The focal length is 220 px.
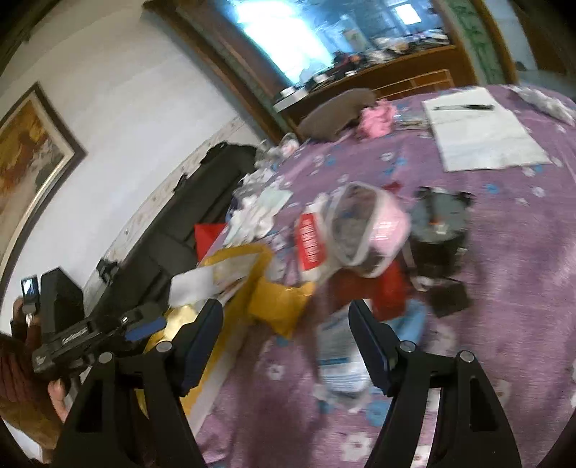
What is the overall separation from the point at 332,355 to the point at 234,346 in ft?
0.448

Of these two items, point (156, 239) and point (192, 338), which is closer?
point (192, 338)

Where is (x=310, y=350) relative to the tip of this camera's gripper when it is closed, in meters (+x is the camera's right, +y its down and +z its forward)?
(0.023, 0.068, 0.070)

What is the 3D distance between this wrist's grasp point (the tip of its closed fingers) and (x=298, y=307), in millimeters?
107

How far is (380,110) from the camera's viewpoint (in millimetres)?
437

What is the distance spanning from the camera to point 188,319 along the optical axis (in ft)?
1.013

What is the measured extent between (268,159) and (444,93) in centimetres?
106.9

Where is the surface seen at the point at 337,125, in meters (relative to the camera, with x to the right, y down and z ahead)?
(0.135, -0.306, 0.505)

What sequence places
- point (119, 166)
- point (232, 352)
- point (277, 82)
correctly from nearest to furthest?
point (232, 352) < point (119, 166) < point (277, 82)

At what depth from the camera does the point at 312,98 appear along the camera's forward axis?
1.112 m

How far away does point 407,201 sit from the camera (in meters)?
0.242

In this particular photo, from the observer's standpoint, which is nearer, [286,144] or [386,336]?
[386,336]

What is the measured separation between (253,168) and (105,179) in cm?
103.7

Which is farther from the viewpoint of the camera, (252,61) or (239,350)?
(252,61)

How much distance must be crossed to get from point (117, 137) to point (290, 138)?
1187 millimetres

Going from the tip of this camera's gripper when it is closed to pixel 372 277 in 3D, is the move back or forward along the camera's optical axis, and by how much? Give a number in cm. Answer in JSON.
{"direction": "forward", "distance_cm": 4.2}

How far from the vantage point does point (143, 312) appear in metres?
0.172

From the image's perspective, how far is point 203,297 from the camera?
0.316 metres

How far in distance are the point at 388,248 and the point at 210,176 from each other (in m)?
1.376

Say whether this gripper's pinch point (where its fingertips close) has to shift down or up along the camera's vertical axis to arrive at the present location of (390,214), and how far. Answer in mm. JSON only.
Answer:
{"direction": "up", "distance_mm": 58}

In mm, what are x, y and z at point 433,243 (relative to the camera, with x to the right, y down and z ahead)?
(112, 0, 141)

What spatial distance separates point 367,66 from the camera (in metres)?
0.779

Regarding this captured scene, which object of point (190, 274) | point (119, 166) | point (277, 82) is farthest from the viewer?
point (277, 82)

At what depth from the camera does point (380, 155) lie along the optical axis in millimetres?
346

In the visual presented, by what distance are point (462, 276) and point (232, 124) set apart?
73.88 inches

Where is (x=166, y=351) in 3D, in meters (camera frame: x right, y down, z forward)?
(-0.045, 0.041, 0.068)

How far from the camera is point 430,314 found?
0.148 m
